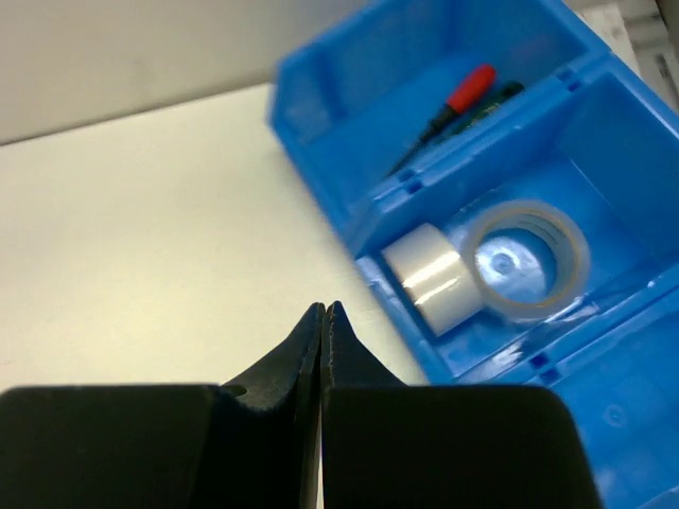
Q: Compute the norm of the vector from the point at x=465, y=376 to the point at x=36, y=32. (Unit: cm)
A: That's roughly 49 centimeters.
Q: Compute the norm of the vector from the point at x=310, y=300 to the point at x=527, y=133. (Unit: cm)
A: That's roughly 24 centimeters.
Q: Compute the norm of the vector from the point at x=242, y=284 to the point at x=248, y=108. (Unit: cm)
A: That's roughly 20 centimeters.
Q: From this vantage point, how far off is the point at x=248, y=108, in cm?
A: It's roughly 47 centimeters from the lens.
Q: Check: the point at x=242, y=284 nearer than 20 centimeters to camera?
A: no
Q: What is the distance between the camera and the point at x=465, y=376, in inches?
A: The point at x=465, y=376 sits about 14 inches away.
